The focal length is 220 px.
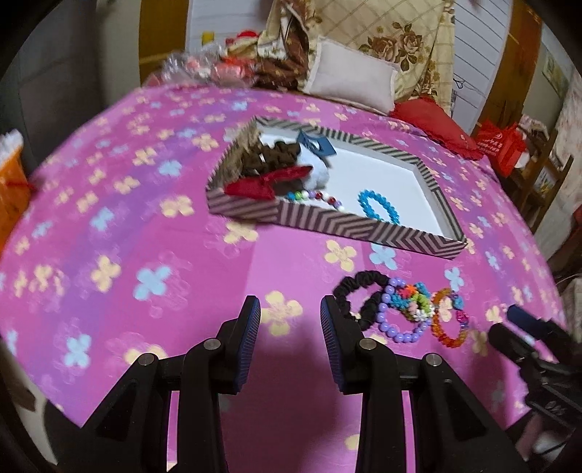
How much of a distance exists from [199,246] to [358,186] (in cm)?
23.4

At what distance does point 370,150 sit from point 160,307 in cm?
40.7

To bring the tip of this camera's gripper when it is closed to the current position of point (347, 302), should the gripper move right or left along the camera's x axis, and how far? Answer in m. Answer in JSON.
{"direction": "right", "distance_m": 0.051}

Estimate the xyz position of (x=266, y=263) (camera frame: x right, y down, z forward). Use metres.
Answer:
(-0.024, 0.018, 0.211)

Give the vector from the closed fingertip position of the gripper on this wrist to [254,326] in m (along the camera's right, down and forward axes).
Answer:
(-0.018, 0.006, -0.026)

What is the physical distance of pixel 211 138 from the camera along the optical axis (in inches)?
13.51

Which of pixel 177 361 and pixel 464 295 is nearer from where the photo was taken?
pixel 177 361

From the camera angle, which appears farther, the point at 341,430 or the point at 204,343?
the point at 341,430

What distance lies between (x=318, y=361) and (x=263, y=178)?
18.7cm

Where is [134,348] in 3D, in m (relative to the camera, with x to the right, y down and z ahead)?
(-0.130, 0.086, 0.137)

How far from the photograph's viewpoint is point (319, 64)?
2.432 feet

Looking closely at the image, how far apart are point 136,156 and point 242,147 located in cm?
20.8

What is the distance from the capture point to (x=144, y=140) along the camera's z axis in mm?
334

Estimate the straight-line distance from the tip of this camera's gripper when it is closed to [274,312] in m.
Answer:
0.058

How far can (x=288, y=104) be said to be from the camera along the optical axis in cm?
53.5

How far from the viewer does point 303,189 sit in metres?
0.277

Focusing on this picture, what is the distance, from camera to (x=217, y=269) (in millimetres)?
199

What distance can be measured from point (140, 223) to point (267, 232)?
0.498 ft

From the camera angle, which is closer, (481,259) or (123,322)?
(123,322)

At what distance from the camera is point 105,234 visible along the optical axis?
0.646 feet

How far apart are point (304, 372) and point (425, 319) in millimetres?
126

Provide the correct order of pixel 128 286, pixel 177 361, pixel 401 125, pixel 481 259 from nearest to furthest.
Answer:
pixel 177 361, pixel 128 286, pixel 481 259, pixel 401 125

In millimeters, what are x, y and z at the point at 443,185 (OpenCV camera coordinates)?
(336, -130, 398)

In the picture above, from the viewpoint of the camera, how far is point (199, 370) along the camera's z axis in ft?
0.203

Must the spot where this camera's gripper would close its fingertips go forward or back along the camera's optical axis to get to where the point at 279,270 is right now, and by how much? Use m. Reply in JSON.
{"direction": "forward", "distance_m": 0.078}

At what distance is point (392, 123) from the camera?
51.7 centimetres

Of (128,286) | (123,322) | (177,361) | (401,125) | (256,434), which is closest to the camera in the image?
(177,361)
